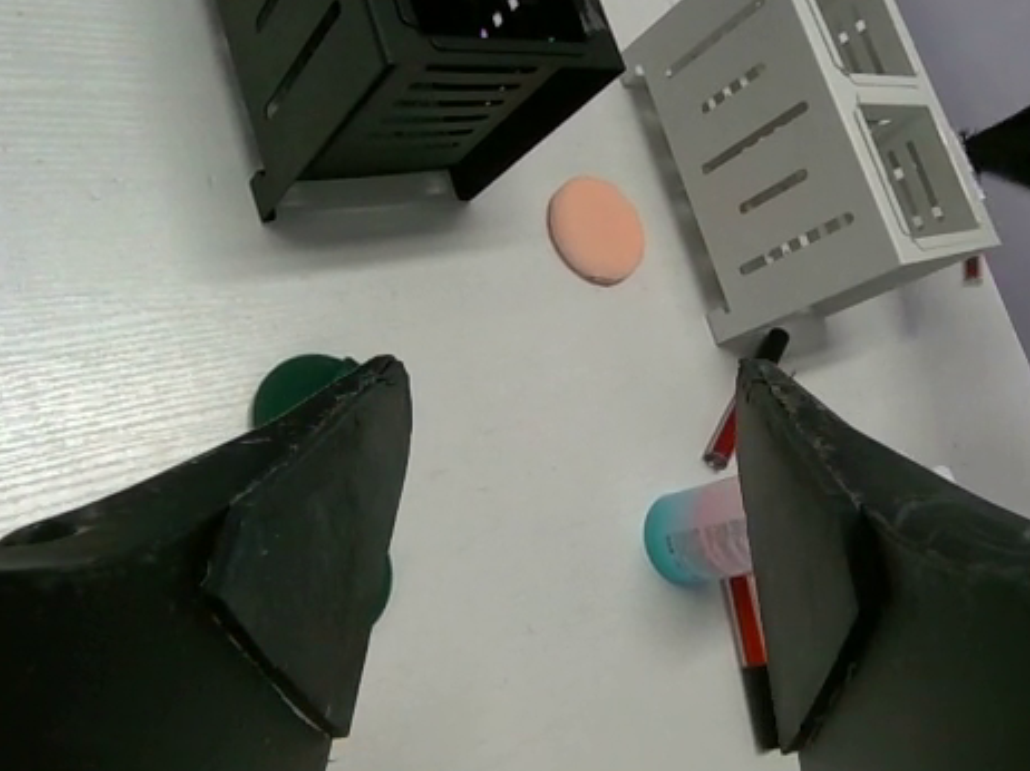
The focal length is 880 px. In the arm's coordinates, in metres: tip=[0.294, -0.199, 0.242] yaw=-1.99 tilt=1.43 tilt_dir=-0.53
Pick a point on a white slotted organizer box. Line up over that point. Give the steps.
White slotted organizer box: pixel (828, 179)
Going straight down, the gripper lands at: (200, 571)
Error right in the image ~ 0.228 m
Error up in the image ~ 0.200 m
Image right, in the arm's axes = (cos(yaw), sin(yaw)) = (cos(-1.99), sin(-1.99)) = (-0.407, -0.913)
Image up, in the arm's axes = (-sin(yaw), cos(yaw)) = (0.913, -0.407)
Move = error right * image right + error up * image up = 0.228 * (-0.407, -0.913) + 0.200 * (0.913, -0.407) = (0.090, -0.290) m
Target = tip + move = (0.294, -0.199) + (0.090, -0.290) = (0.384, -0.489) m
Length of the move = sqrt(0.090**2 + (-0.290)**2) = 0.304 m
Already lined up (within 0.02 m)? 0.304 >= 0.02, so no
